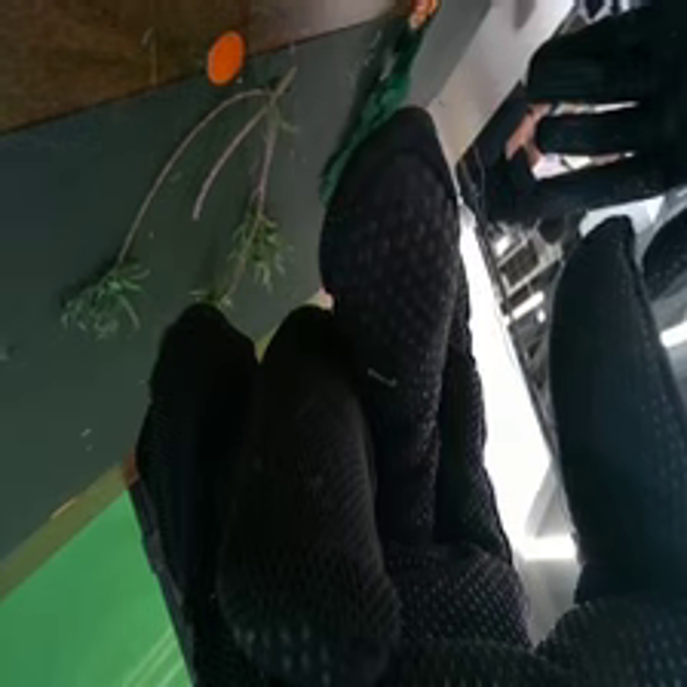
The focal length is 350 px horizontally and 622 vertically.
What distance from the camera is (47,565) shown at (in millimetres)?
1002

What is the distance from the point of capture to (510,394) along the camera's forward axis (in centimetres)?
317.3

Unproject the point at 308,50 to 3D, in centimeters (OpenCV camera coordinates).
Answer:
(-1.7, -7.0, 14.8)

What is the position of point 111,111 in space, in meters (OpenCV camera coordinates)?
(-0.073, -0.040, 0.107)

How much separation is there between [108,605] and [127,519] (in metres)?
0.14

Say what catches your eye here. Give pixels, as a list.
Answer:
- sprig [256,243]
- fuller green stem [372,115]

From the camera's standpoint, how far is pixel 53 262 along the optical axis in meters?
0.13

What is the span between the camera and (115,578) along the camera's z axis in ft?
3.50

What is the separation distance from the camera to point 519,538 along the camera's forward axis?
3.02m

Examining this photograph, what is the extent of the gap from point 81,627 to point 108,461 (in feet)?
3.23

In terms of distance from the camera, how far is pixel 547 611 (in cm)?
322.0

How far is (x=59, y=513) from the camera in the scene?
0.32m

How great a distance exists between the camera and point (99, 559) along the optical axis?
1057 millimetres
